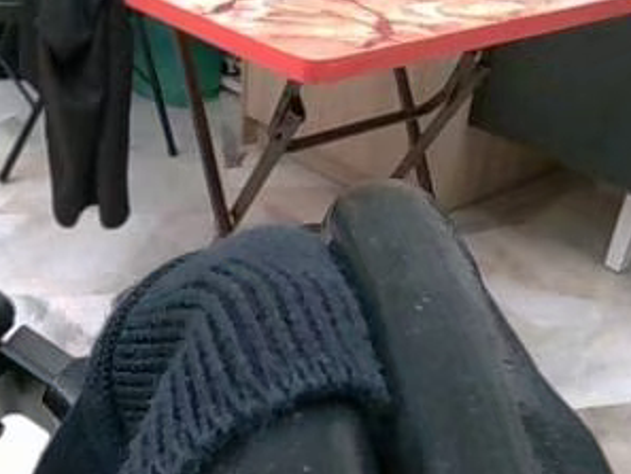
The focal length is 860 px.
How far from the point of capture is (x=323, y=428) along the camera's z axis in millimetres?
63

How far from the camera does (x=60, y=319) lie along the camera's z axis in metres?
1.379

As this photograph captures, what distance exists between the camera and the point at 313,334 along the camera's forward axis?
6.7 cm

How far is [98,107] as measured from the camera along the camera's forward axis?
2.908ft

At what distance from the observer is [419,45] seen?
2.400ft

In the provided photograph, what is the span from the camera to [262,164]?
1.085 m

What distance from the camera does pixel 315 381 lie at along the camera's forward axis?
64 mm

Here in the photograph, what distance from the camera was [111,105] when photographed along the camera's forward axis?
0.886 metres

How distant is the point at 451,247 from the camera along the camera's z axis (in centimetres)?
8.2
